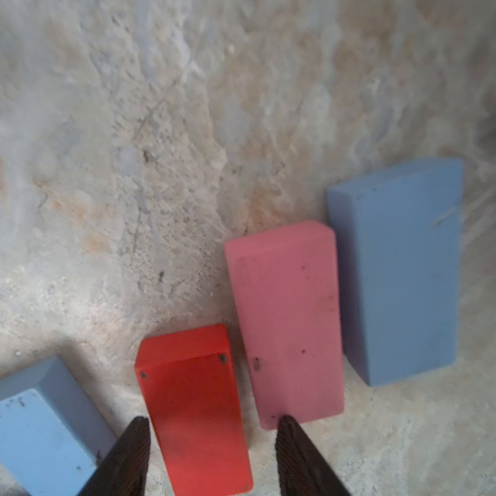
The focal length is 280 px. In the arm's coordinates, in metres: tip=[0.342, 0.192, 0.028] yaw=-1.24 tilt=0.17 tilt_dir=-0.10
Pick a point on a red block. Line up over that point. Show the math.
Red block: pixel (184, 363)
Spot straight below the gripper: (211, 427)
Error right in the picture: about -0.008 m
Error up in the picture: about 0.027 m
Picture right, in the arm's axes = (cos(yaw), sin(yaw)) = (cos(-1.24), sin(-1.24)) = (0.325, -0.946)
Picture up, in the arm's axes = (-sin(yaw), cos(yaw)) = (0.946, 0.325)
Move = error right * picture right + error up * picture up = -0.008 * (0.325, -0.946) + 0.027 * (0.946, 0.325) = (0.023, 0.016) m
Target = tip + move = (0.342, 0.192) + (0.023, 0.016) = (0.365, 0.208) m
Distance to move = sqrt(0.023^2 + 0.016^2) = 0.028 m
Lined up before the move (within 0.02 m)? 0.028 >= 0.02, so no
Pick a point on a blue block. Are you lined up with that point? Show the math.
Blue block: pixel (32, 417)
Spot straight below the gripper: (211, 427)
Error right in the picture: about -0.057 m
Error up in the picture: about 0.007 m
Picture right, in the arm's axes = (cos(yaw), sin(yaw)) = (cos(-1.24), sin(-1.24)) = (0.325, -0.946)
Picture up, in the arm's axes = (-sin(yaw), cos(yaw)) = (0.946, 0.325)
Move = error right * picture right + error up * picture up = -0.057 * (0.325, -0.946) + 0.007 * (0.946, 0.325) = (-0.012, 0.056) m
Target = tip + move = (0.342, 0.192) + (-0.012, 0.056) = (0.330, 0.248) m
Distance to move = sqrt((-0.012)^2 + 0.056^2) = 0.057 m
Lined up (within 0.02 m)? 0.057 >= 0.02, so no
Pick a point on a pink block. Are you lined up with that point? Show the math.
Pink block: pixel (282, 263)
Spot straight below the gripper: (211, 427)
Error right in the picture: about 0.019 m
Error up in the picture: about 0.055 m
Picture right, in the arm's axes = (cos(yaw), sin(yaw)) = (cos(-1.24), sin(-1.24)) = (0.325, -0.946)
Picture up, in the arm's axes = (-sin(yaw), cos(yaw)) = (0.946, 0.325)
Move = error right * picture right + error up * picture up = 0.019 * (0.325, -0.946) + 0.055 * (0.946, 0.325) = (0.058, 0.000) m
Target = tip + move = (0.342, 0.192) + (0.058, 0.000) = (0.400, 0.192) m
Distance to move = sqrt(0.058^2 + 0.000^2) = 0.058 m
Lined up (within 0.02 m)? 0.058 >= 0.02, so no
